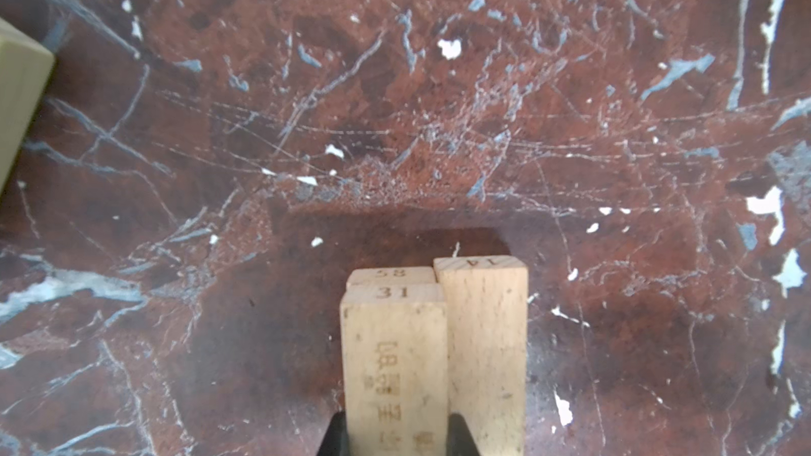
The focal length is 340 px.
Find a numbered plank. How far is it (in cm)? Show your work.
Position in the image: (393, 317)
Endpoints: (346, 415), (447, 415)
Size in the image = 447 - 346 = 101 px
True size ≈ 2.4 cm
Depth = focal length * true size / size in the image = 340 * 2.4 / 101 = 8.1 cm
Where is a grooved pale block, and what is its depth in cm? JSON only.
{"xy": [484, 284], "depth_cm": 9.3}
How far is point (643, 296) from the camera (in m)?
0.110
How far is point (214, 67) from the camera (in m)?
0.095
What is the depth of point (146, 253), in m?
0.104
